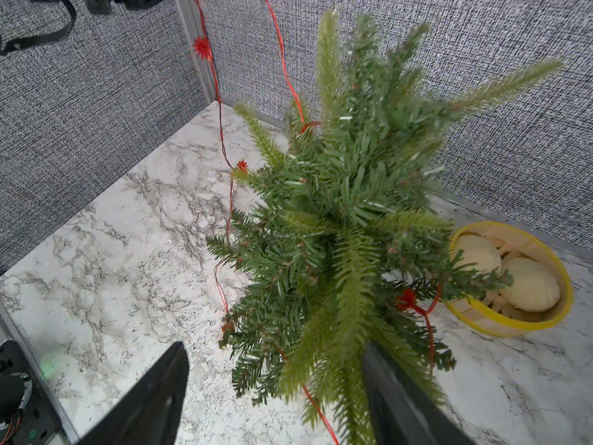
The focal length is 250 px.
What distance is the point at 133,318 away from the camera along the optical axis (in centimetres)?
44.9

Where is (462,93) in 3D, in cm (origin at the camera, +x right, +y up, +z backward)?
(27.4, 20.1, -43.7)

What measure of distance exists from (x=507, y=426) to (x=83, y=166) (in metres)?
0.965

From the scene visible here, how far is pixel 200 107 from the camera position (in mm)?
828

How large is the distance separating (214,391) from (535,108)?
2.077ft

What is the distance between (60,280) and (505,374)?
823 mm

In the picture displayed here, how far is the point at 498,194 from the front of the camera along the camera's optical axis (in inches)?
19.95

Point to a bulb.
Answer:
(407, 299)

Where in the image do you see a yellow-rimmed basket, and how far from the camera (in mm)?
[559, 308], 390 mm

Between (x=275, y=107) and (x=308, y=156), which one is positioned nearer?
(x=308, y=156)

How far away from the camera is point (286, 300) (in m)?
0.235

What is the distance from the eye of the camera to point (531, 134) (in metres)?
0.419

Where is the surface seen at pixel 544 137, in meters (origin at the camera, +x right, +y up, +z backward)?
(0.376, 0.121, -0.413)

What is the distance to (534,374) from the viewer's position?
409 mm

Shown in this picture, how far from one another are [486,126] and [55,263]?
890 millimetres

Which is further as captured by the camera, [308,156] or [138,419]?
[308,156]

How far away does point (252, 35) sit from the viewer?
597 mm

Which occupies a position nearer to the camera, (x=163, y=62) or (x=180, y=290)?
(x=180, y=290)

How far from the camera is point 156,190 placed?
23.95 inches
